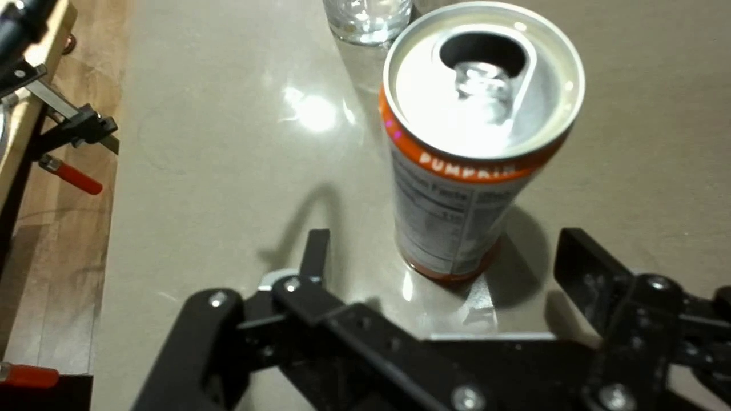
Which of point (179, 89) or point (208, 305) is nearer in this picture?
point (208, 305)

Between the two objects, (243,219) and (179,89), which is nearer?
(243,219)

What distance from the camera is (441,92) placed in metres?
0.12

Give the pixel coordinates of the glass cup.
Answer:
(368, 22)

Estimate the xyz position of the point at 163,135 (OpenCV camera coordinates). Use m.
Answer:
(-0.138, -0.048, 0.283)

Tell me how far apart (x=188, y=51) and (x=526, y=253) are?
0.27 metres

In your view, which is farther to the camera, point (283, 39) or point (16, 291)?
point (16, 291)

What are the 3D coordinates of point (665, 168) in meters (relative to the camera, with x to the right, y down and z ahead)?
(0.170, -0.022, 0.239)

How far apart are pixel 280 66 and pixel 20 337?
1379 mm

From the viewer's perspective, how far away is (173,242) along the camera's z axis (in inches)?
9.88

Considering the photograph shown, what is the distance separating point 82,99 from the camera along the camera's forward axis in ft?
4.94

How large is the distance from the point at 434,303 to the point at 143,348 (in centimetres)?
15.9

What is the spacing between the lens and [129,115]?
0.959ft

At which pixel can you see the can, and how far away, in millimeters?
(451, 212), 136 millimeters

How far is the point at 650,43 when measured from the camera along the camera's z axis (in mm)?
274

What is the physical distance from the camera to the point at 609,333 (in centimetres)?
8.6

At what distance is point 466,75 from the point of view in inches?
4.73

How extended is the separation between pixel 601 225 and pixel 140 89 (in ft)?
1.03

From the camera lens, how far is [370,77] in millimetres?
286
